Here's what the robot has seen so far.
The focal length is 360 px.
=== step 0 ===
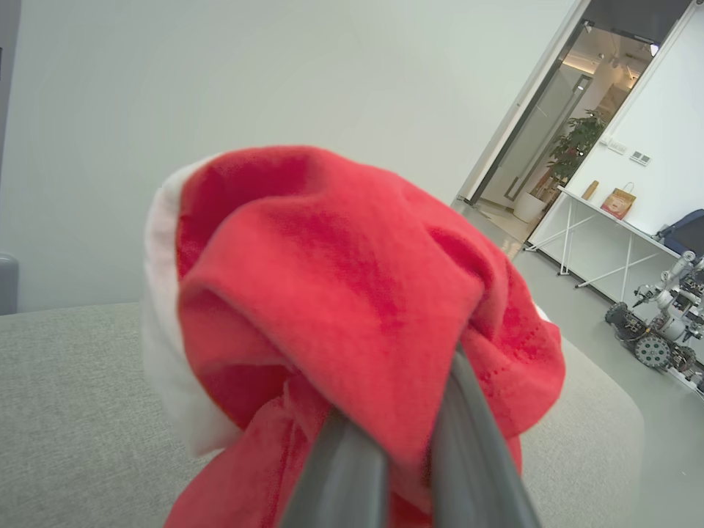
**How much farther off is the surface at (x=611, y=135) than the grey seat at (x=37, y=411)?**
~2.90 metres.

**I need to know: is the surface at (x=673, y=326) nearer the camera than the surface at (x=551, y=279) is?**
Yes.

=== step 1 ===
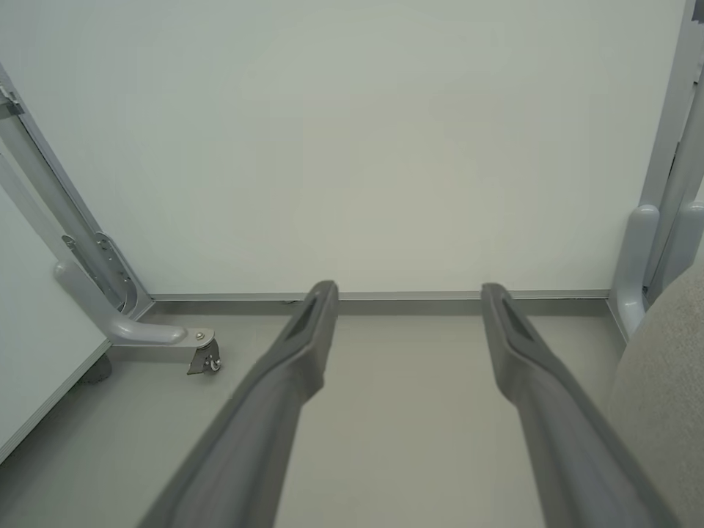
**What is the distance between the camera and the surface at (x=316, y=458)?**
~0.54 metres.

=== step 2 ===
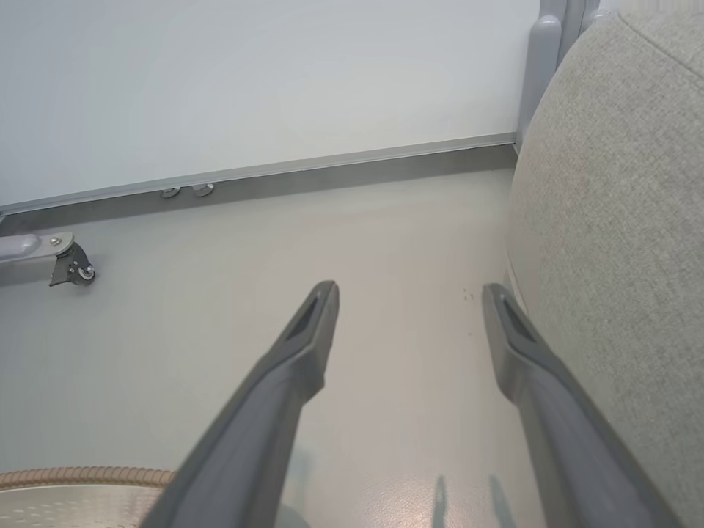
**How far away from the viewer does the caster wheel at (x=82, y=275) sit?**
~0.65 metres.

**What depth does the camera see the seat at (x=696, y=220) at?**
~0.12 metres.

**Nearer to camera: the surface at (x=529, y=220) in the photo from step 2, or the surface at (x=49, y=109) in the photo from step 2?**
The surface at (x=529, y=220) in the photo from step 2.

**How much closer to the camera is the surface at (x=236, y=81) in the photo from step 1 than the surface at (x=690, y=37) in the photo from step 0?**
2.19 metres.

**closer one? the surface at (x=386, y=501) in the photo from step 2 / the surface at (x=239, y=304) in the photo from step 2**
The surface at (x=386, y=501) in the photo from step 2.

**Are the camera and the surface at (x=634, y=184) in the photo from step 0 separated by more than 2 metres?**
Yes.

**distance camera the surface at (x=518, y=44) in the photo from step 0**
~0.83 metres.

